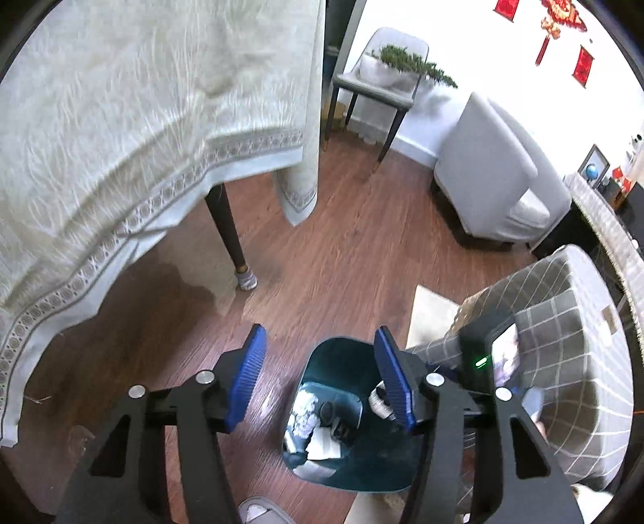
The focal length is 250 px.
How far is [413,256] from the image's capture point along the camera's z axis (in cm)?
91.4

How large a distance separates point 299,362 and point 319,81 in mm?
591

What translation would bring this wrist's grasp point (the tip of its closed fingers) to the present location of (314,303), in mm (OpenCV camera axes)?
(-16, 69, 572)

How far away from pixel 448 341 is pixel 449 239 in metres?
0.825

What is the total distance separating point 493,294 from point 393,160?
4.038 ft

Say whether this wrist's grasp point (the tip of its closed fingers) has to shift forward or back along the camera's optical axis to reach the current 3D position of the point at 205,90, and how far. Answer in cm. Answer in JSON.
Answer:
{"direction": "forward", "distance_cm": 2.5}

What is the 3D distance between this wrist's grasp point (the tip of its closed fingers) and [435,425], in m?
0.083

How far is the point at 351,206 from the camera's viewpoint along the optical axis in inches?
39.54

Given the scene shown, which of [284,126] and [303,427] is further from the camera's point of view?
[303,427]

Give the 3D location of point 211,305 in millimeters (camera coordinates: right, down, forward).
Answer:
(-296, 105, 622)

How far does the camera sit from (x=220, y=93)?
0.568 feet

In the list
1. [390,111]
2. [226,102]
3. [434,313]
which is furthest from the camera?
[390,111]

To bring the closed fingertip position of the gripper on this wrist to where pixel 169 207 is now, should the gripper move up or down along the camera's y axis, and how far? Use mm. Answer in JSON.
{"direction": "up", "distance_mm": 88}

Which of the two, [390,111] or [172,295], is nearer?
[172,295]

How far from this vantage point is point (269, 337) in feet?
2.007

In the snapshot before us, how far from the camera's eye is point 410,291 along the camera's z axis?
2.648ft

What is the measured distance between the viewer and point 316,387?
0.550 meters

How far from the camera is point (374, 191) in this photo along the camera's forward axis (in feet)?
3.675

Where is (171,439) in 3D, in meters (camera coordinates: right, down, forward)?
(-0.347, 0.401, 0.388)

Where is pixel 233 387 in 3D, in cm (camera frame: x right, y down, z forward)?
(-3.2, 4.4, 7.9)

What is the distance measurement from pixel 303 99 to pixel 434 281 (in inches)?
31.65

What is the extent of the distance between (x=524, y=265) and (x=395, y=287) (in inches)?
41.68

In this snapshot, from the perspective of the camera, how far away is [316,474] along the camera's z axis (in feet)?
1.256

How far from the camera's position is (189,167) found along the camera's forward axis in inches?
7.48

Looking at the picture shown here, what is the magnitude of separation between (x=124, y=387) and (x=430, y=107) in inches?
76.50

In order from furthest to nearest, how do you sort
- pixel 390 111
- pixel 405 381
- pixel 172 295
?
pixel 390 111
pixel 172 295
pixel 405 381

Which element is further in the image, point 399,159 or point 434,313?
point 399,159
